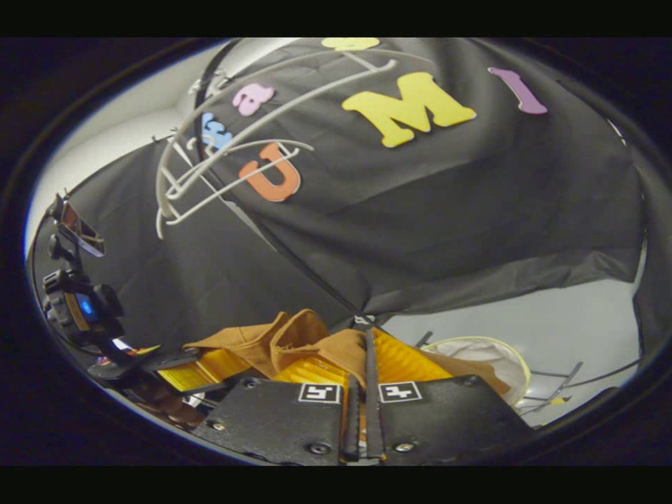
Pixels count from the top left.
Judging from the image, how far is the point at (488, 218) from the point at (218, 265) in centimeters? Answer in JSON.
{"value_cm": 129.8}

How distant is the point at (158, 305) from the point at (173, 275) in centimeters? Answer in JSON.
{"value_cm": 22.4}

Where along the depth axis is the point at (488, 218), counting from the camera in centimeters? Answer in JSON.
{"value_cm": 85.5}

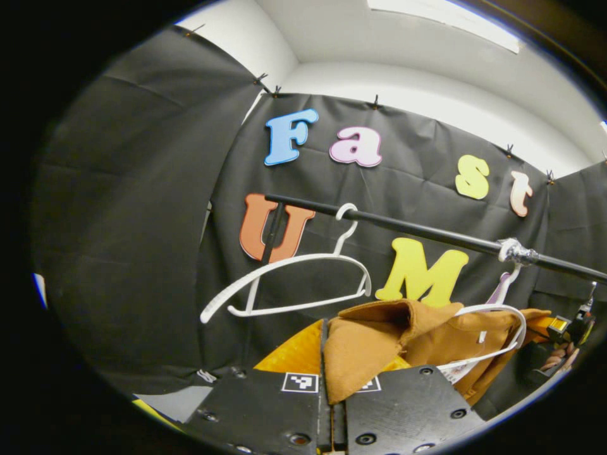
Judging from the image, how far is the point at (246, 148) from the point at (190, 312) in centimeters? Answer in JSON.
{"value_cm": 86.3}

How distant is the point at (307, 287) from the point at (254, 266) in centimeters? Answer in JSON.
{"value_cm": 23.0}

Where along the depth axis is the point at (190, 312), counting from the camera in centimeters? Answer in JSON.
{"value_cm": 71.0}

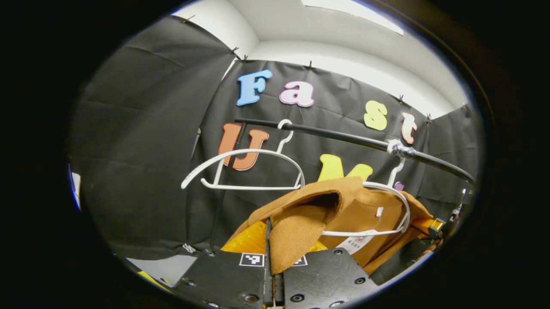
Judging from the image, how far is the point at (194, 102) from the point at (270, 169) in centimeters? Answer in JSON.
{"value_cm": 66.6}

How distant is the point at (264, 58) from the point at (164, 107) in centimeters? Answer in JSON.
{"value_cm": 90.2}

Where along the depth axis is the point at (194, 102), counting from the camera in centimeters? Answer in JSON.
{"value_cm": 68.7}

